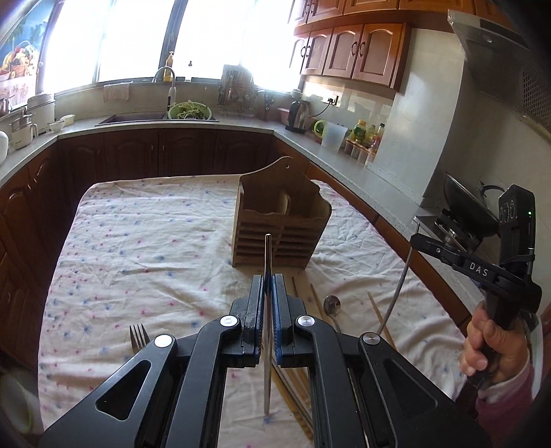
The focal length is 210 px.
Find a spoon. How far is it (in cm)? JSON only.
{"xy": [331, 304], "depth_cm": 32.2}
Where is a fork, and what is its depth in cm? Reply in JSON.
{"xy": [138, 336], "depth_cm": 21.3}
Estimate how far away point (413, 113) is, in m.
0.696
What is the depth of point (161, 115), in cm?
125.6
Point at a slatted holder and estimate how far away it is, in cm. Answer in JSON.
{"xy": [280, 203], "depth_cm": 34.9}
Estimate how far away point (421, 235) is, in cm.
19.2
